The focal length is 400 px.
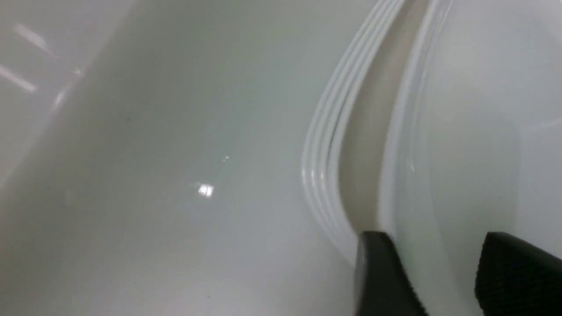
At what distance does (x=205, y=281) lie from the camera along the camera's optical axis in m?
0.174

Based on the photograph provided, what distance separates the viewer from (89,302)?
0.158 metres

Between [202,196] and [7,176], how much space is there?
75mm

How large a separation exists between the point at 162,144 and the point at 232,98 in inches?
1.60

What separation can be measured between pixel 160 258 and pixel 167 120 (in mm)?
61

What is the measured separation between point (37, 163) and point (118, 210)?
0.035m

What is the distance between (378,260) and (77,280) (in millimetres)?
121

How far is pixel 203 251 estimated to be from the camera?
6.94 inches

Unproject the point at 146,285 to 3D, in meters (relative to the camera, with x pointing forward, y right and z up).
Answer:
(0.168, -0.057, -0.051)

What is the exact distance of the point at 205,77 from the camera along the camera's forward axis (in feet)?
0.628

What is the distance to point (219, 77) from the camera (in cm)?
19.4

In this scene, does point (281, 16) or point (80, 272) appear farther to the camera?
point (281, 16)

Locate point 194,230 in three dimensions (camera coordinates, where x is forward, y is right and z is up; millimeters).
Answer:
(178, -40, -30)

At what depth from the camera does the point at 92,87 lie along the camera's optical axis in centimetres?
17.0

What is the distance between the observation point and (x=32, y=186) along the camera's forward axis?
0.155m

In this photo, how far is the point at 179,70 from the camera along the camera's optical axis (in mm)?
187

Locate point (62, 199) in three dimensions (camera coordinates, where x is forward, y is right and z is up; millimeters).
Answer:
(158, -88, -15)

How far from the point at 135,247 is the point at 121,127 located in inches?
2.03

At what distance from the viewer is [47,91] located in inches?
6.34

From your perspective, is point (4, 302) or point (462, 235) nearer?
point (4, 302)
